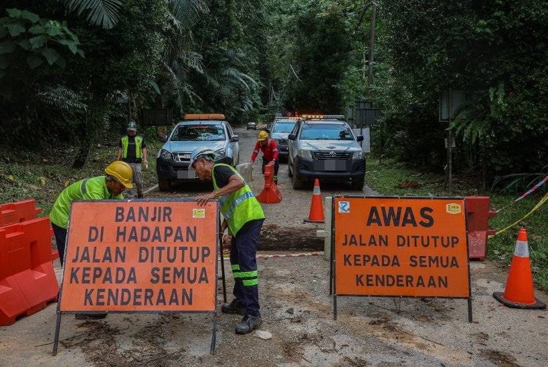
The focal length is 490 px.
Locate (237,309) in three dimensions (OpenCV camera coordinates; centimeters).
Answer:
(-36, 122, 477)

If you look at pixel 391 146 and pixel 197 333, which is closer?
pixel 197 333

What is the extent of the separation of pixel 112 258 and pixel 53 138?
41.9ft

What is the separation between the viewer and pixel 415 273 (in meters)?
4.75

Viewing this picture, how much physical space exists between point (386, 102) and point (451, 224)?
1416 centimetres

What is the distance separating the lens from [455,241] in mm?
4797

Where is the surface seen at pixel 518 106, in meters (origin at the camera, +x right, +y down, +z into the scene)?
(4.72, -1.49, 9.57)

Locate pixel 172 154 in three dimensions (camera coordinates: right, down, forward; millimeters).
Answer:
(-2382, -675, 11372)

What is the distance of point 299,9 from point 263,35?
800 centimetres

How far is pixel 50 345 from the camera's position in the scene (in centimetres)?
404

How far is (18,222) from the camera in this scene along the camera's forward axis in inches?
225

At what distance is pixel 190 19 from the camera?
17.6m

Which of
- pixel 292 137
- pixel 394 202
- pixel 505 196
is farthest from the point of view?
pixel 292 137

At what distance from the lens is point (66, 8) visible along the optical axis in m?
10.8

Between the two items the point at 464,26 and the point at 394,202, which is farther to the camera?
the point at 464,26

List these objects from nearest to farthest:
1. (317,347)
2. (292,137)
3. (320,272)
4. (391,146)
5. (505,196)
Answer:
(317,347) → (320,272) → (505,196) → (292,137) → (391,146)

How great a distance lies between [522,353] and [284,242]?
11.9 ft

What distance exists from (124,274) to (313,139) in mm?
9160

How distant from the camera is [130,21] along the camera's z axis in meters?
11.8

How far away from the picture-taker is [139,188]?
10.4 m

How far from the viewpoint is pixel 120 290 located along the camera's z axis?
4.14m

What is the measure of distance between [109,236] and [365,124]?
1511 centimetres

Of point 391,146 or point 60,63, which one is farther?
point 391,146
